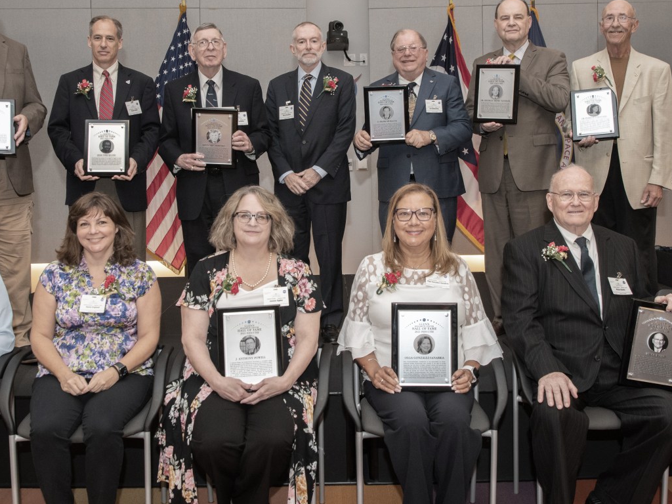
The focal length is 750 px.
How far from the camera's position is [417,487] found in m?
2.78

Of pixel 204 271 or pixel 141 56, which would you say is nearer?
pixel 204 271

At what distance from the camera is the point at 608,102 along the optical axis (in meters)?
4.05

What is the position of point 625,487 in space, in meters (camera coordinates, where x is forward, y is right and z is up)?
(2.97, 1.15, -0.94)

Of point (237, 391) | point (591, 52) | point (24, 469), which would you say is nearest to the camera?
point (237, 391)

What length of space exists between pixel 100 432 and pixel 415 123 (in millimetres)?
2405

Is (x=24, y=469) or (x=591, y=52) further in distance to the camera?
(x=591, y=52)

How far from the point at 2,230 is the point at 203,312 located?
1.76 metres

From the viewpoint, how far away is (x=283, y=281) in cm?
314

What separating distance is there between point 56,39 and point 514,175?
15.4 feet

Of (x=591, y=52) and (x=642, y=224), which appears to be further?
(x=591, y=52)

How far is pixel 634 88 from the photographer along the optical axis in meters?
4.29

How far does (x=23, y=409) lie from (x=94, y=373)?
0.68 metres

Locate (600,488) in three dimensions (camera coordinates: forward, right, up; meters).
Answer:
(3.08, 1.09, -0.98)

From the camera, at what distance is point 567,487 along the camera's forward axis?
2.87m

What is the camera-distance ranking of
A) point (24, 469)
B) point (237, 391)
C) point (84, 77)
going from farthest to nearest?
point (84, 77), point (24, 469), point (237, 391)

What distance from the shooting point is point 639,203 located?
4.30 metres

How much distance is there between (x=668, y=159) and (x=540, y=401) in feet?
6.70

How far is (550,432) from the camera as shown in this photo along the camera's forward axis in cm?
290

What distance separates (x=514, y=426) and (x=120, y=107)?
2.76 metres

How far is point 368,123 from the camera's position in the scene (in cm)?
412

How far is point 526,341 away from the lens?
308cm

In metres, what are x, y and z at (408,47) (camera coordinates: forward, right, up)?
(4.18, 0.41, 1.15)
